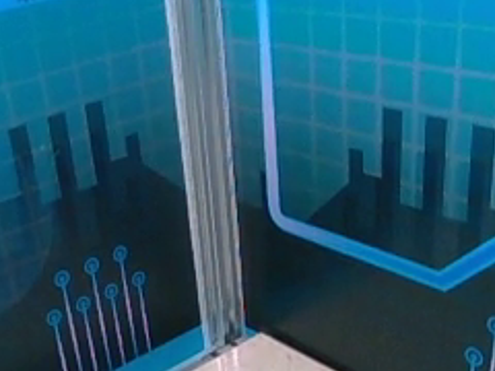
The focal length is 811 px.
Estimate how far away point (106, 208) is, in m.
0.856
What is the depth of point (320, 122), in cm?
76.7
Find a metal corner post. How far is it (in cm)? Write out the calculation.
Location: (186, 54)
Endpoints: (170, 50), (223, 45)
Size in the image = √((223 - 170)² + (50 - 45)²) = 53 px
Actual size ≈ 5.5 cm
Depth = focal length × actual size / size in the image = 811 × 5.5 / 53 = 84.2 cm
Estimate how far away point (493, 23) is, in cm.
59.1
